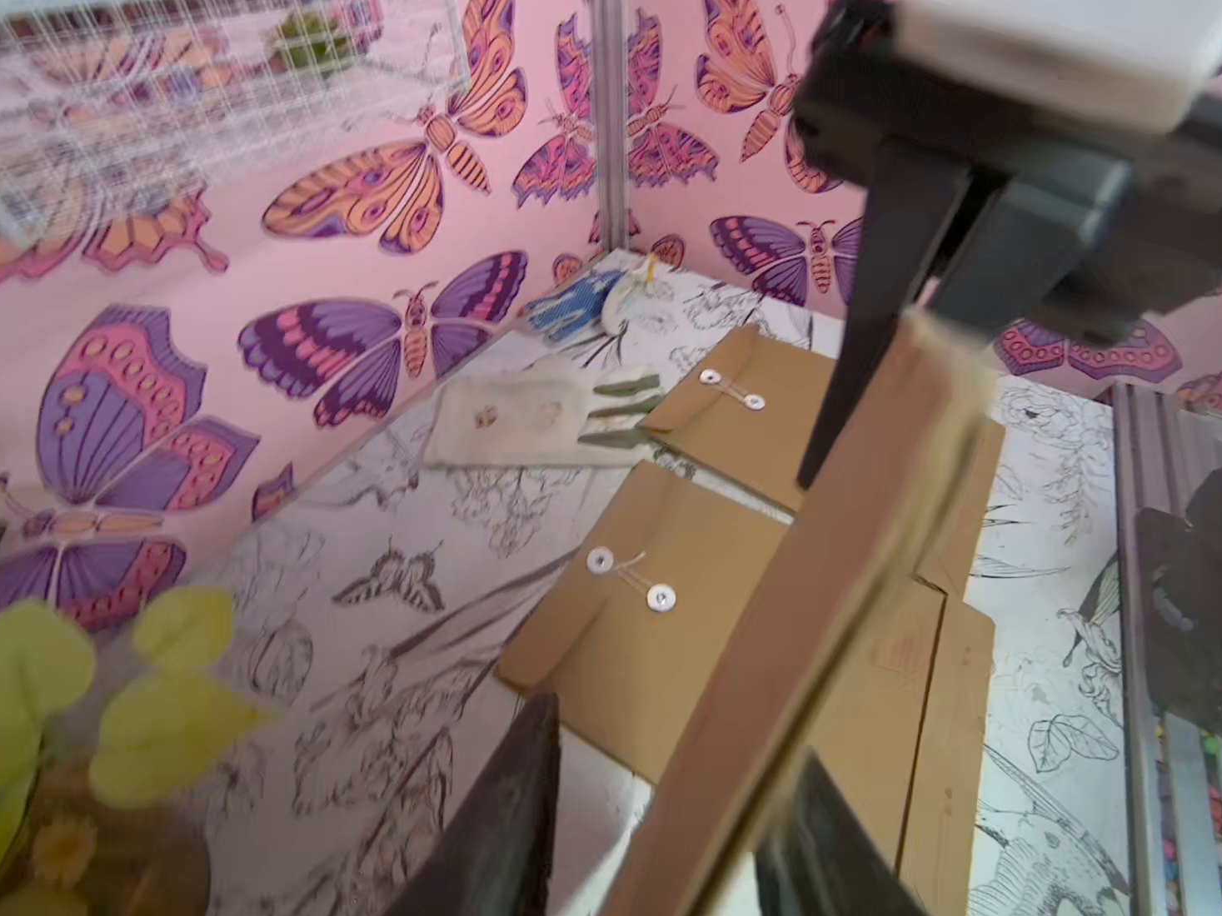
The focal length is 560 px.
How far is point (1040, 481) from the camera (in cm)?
58.4
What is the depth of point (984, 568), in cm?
50.9
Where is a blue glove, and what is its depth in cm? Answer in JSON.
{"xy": [577, 313], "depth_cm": 77.5}
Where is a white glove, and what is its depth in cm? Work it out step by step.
Location: (525, 413)
Edge pixels: (436, 410), (648, 409)
Size in pixels = √((648 − 436)² + (410 − 409)²) = 212 px
Actual size ≈ 23.9 cm
Distance from the camera = focal length × actual size ÷ size in pixels = 560 × 23.9 ÷ 212 = 63.1 cm
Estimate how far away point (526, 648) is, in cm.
44.6
